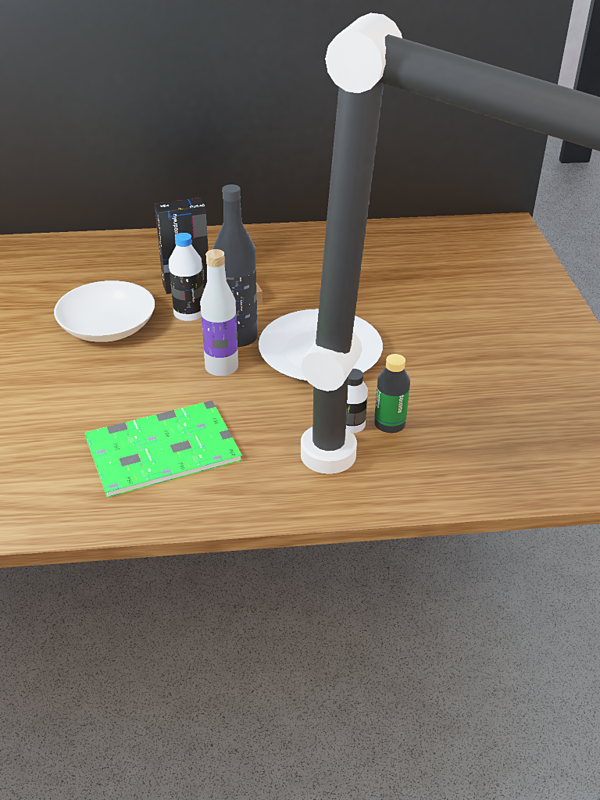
<question>Is the bottle at (219, 319) less than 1 meter from the camera? (yes/no)</question>
<answer>no</answer>
<question>Is the spot at pixel (207, 355) less than 1.2 meters from the camera? (yes/no)</question>
<answer>no</answer>
<question>Is the spot at pixel (305, 391) less than 3 meters from the camera? (yes/no)</question>
<answer>yes</answer>
<question>Is the spot at pixel (402, 108) less than 3 meters from the camera? (yes/no)</question>
<answer>yes</answer>
<question>Is the spot at pixel (252, 230) less than 3 meters from the camera? (yes/no)</question>
<answer>yes</answer>
<question>Is the spot at pixel (576, 666) less than 4 meters from the camera? (yes/no)</question>
<answer>yes</answer>
<question>Which is nearer in depth, the spot at pixel (7, 487) or the spot at pixel (237, 318)?</question>
<answer>the spot at pixel (7, 487)</answer>
<question>What's the straight distance from the bottle at (219, 319) over to the spot at pixel (252, 230)? Use m.</question>
<answer>0.55 meters</answer>
